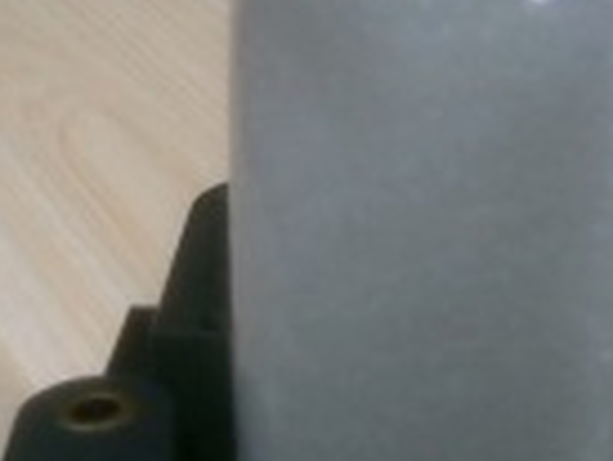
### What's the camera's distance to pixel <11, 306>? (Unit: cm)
About 23.1 cm.

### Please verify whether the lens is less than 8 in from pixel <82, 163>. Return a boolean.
False

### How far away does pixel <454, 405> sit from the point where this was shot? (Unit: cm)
About 6.1 cm.

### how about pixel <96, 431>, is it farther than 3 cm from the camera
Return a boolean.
True

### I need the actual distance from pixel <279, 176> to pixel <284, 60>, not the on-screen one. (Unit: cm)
About 0.7 cm.

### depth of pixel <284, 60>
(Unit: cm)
About 6.0 cm.

